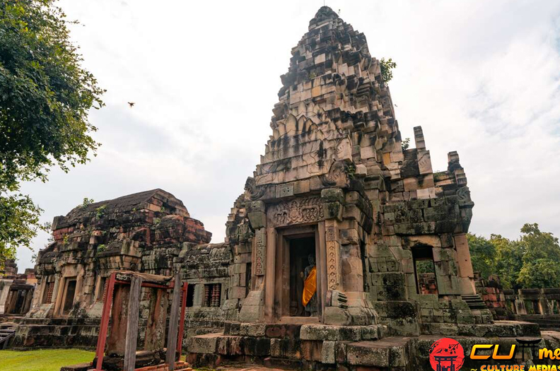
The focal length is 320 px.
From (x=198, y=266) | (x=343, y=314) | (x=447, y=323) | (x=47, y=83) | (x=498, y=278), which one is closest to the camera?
(x=343, y=314)

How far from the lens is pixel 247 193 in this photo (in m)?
11.2

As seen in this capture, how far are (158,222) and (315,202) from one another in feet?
33.2

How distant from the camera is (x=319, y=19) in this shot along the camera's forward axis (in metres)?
14.1

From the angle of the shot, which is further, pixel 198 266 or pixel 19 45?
pixel 198 266

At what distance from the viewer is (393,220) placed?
10.3 m

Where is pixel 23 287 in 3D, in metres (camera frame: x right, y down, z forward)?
(-17.43, 6.92, 21.98)

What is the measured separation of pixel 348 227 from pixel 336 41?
8466 mm

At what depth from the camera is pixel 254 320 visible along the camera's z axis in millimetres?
8331

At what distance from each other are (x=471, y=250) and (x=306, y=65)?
1425 inches

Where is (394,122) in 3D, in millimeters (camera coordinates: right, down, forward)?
(4564, -2497, 12933)

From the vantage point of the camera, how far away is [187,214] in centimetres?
1784

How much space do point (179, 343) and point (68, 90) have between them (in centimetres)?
1032

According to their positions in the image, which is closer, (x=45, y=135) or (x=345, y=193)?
(x=345, y=193)

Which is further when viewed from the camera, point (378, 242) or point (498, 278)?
point (498, 278)

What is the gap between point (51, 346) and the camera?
13632 millimetres

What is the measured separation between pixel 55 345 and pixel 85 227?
6.06 m

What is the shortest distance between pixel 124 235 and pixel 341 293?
39.4ft

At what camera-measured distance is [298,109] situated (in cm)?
1108

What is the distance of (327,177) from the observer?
8789mm

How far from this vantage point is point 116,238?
52.5 ft

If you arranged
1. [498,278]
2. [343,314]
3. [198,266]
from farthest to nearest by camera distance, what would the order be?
[498,278], [198,266], [343,314]

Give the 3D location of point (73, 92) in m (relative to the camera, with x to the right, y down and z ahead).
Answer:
(-7.67, -3.45, 12.11)
